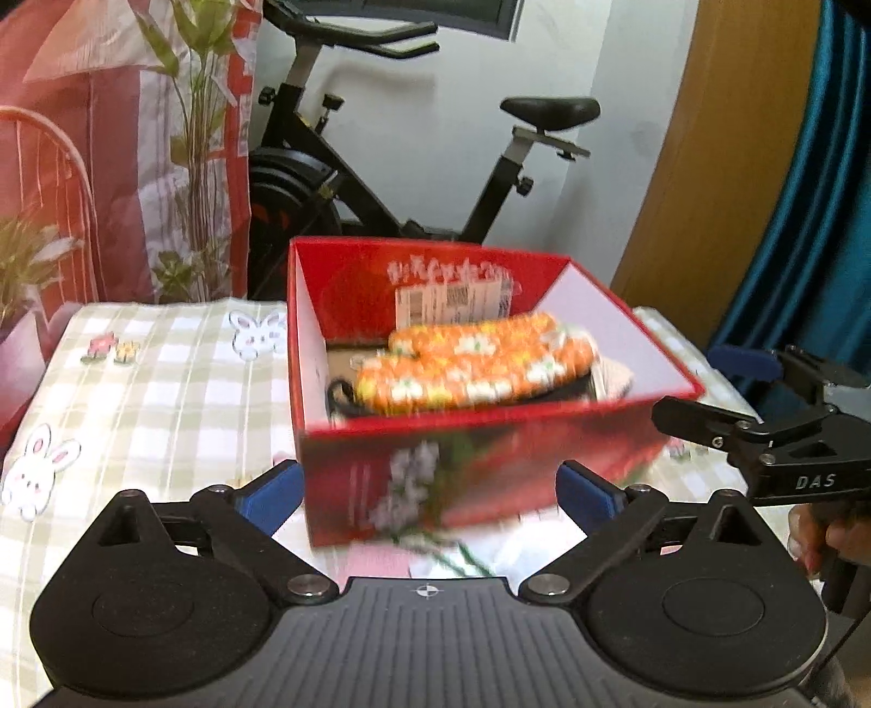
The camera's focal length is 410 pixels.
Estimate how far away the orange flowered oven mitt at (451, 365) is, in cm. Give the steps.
Physical size ≈ 19.2 cm
Edge pixels: (357, 376), (596, 349)
Size in the image = √((596 − 357)² + (376 − 349)²) = 241 px
Distance = focal length × physical size ÷ size in the image = 410 × 19.2 ÷ 241 = 32.7 cm
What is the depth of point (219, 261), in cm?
80.3
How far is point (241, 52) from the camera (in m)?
0.583
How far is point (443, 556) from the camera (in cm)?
25.6
